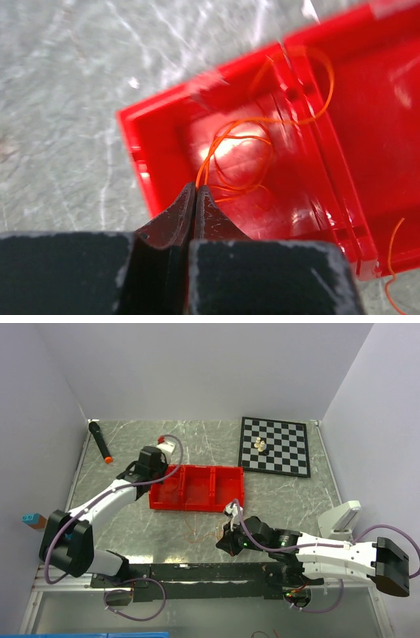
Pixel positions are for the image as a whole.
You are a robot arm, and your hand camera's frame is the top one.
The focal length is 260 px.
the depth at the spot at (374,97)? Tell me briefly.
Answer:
Somewhere near 20.9 cm.
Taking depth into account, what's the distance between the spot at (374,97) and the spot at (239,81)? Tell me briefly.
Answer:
roughly 12.2 cm
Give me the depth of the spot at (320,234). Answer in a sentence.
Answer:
It's 22.5 cm away.
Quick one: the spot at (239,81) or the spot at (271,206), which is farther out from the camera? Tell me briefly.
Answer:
The spot at (271,206).
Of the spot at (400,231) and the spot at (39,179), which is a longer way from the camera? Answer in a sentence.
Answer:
The farther one is the spot at (39,179).
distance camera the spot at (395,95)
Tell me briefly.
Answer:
Maybe 20.6 cm.
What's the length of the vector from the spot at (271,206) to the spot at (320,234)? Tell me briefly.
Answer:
Best guess: 4.8 cm.
